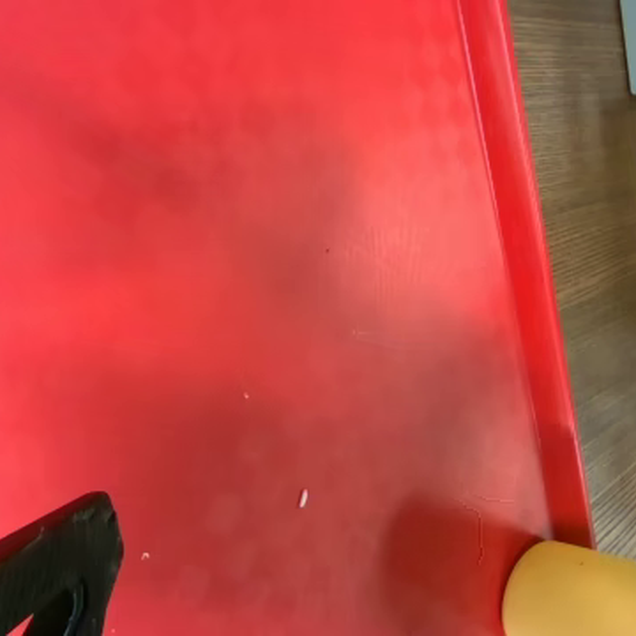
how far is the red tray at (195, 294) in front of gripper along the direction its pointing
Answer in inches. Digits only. 3.9
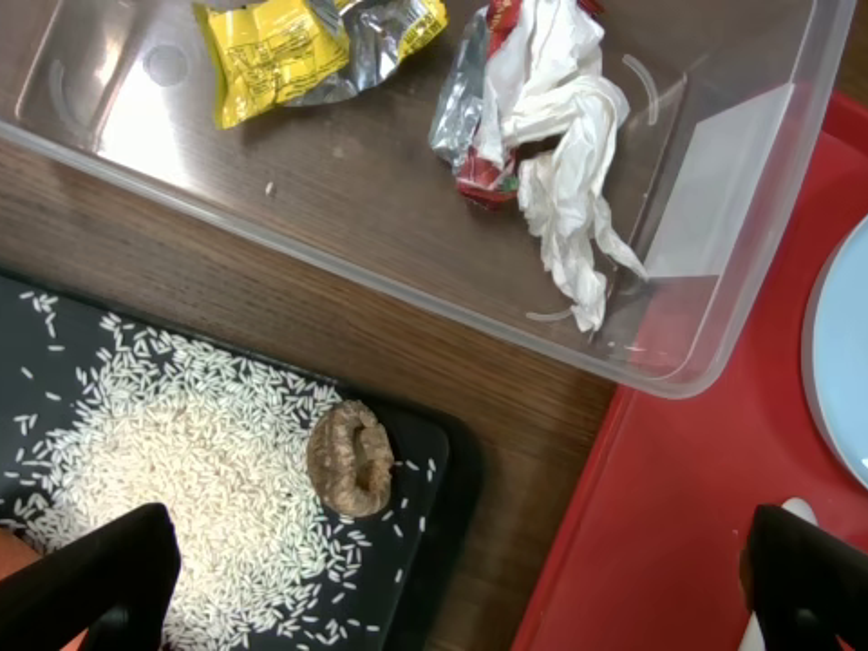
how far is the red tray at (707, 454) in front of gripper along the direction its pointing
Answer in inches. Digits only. 7.0
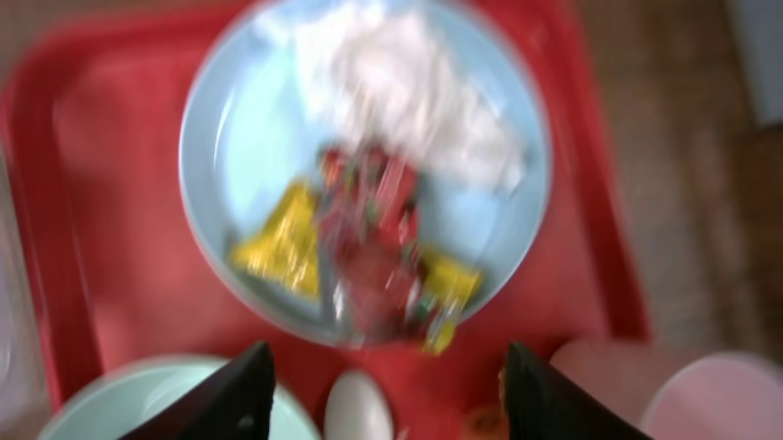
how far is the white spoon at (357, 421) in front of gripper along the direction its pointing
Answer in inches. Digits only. 2.5
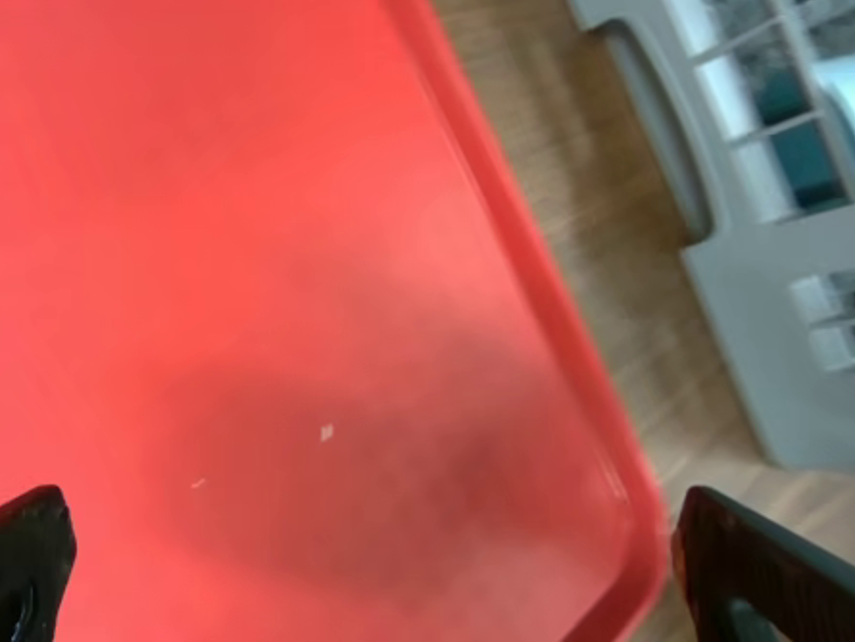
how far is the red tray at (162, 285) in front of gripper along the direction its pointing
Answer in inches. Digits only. 5.9
